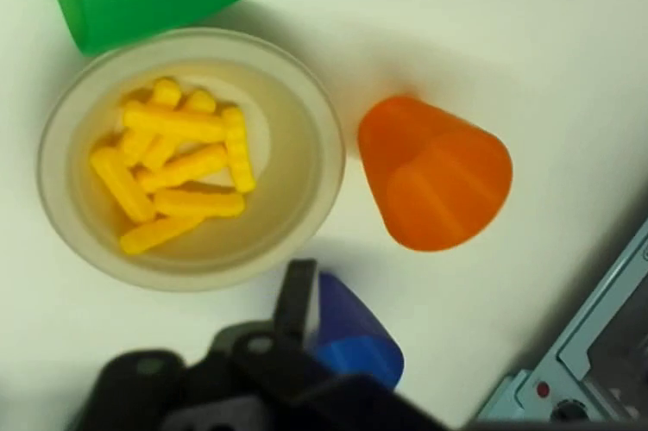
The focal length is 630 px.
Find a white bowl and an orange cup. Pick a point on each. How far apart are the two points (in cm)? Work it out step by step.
White bowl: pixel (218, 60), depth ≈ 30.9 cm
Orange cup: pixel (418, 144), depth ≈ 32.4 cm
Offset in the image plane ≈ 10.6 cm
Depth offset = 32.4 − 30.9 = 1.5 cm
Straight-line distance = √(offset in the image plane² + depth offset²) = √(10.6² + 1.5²) = 10.7 cm
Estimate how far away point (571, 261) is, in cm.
53.3
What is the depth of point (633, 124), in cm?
47.3
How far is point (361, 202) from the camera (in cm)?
42.5
